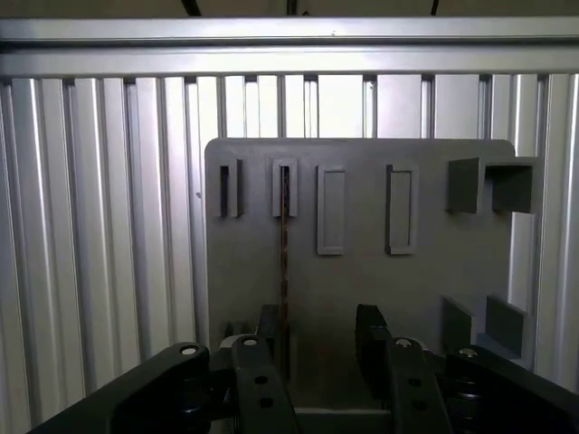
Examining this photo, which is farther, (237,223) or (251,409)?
(237,223)

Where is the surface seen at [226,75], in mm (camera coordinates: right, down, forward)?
(-42, -96, 235)

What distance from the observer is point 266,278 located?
0.786 ft

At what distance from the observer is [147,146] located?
0.777 ft

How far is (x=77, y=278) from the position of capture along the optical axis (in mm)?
244

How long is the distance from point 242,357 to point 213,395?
1.5cm

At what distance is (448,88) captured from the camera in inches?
9.41

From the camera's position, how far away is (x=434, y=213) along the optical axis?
0.782ft

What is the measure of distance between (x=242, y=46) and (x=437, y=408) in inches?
9.14

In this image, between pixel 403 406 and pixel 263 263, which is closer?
pixel 403 406

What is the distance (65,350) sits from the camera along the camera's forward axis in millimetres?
248

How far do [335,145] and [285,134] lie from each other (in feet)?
0.112

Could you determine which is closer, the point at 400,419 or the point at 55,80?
the point at 400,419

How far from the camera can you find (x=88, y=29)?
22.8 centimetres

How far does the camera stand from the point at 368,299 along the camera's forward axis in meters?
0.243

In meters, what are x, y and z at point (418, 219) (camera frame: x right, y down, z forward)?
(0.086, -0.001, 0.238)

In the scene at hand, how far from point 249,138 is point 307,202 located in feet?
0.182

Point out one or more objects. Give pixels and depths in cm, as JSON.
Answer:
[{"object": "flat grey plastic holder tray", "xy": [434, 272], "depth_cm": 24.3}]
